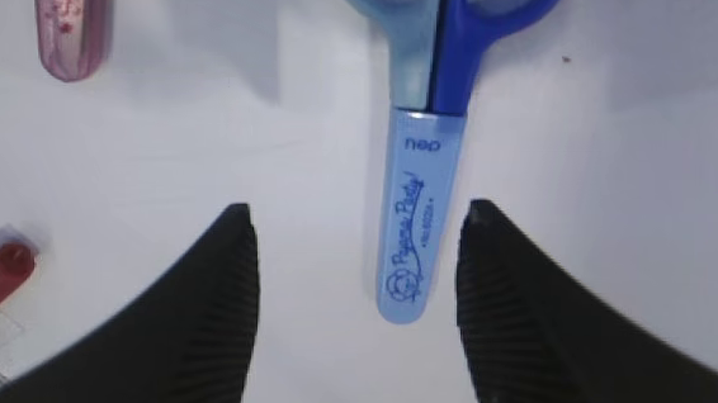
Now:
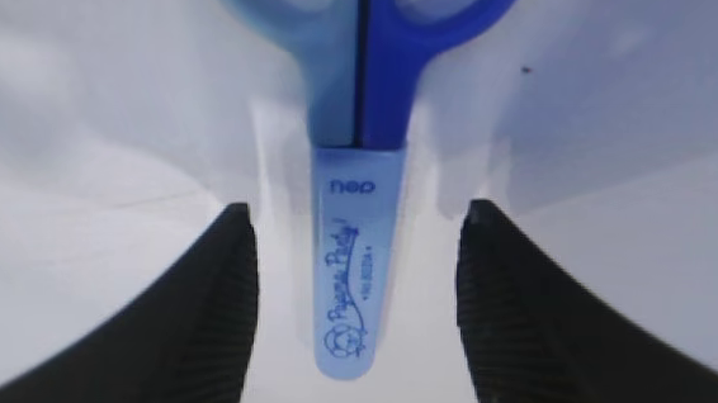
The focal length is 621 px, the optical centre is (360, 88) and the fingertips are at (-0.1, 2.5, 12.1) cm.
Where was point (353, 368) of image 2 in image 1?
[407, 313]
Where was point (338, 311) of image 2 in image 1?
[400, 255]
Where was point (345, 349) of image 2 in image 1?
[403, 293]
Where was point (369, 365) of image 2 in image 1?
[421, 312]
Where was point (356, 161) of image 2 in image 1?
[427, 123]
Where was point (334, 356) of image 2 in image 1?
[393, 299]
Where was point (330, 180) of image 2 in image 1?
[405, 138]
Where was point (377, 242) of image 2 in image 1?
[438, 195]
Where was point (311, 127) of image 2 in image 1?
[394, 93]
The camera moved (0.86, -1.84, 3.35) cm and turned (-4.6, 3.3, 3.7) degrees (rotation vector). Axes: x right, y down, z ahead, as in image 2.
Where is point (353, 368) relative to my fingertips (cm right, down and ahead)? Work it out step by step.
Same point in image 1: (407, 313)
Lens distortion: small
Corrected for the turn = (407, 313) rotated by (4.6, -3.3, -3.7) degrees = (383, 255)
Disparity in y = 255 − 368 = -113 px
Pixels from centre = 255 − 88 = 167 px
Depth = (focal length × move down − pixels from centre × move ahead) / disparity = (621 × (-1.84) − 167 × 3.35) / (-113) = (-1142.64 − 559.45) / (-113) = -1702.09 / (-113) = 15.1 cm
Right of the camera = (x − centre x) × depth / focal length = (353 − 360) × 15.1 / 621 = -0.2 cm
Down from the camera = (y − centre y) × depth / focal length = (368 − 88) × 15.1 / 621 = 6.8 cm
From the fingertips = (right, down, depth) − fingertips = (-0.2, 6.8, 15.1) − (-0.1, 2.5, 12.1) = (-0.1, 4.3, 3.0) cm
Between the fingers? no
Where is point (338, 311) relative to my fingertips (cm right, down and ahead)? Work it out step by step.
Same point in image 1: (400, 255)
Lens distortion: small
Corrected for the turn = (400, 255) rotated by (4.6, -3.3, -3.7) degrees = (373, 201)
Disparity in y = 201 − 311 = -110 px
Pixels from centre = 201 − 88 = 113 px
Depth = (focal length × move down − pixels from centre × move ahead) / disparity = (621 × (-1.84) − 113 × 3.35) / (-110) = (-1142.64 − 378.55) / (-110) = -1521.19 / (-110) = 13.8 cm
Right of the camera = (x − centre x) × depth / focal length = (338 − 360) × 13.8 / 621 = -0.5 cm
Down from the camera = (y − centre y) × depth / focal length = (311 − 88) × 13.8 / 621 = 5.0 cm
From the fingertips = (right, down, depth) − fingertips = (-0.5, 5.0, 13.8) − (-0.1, 2.5, 12.1) = (-0.4, 2.5, 1.7) cm
Between the fingers? no
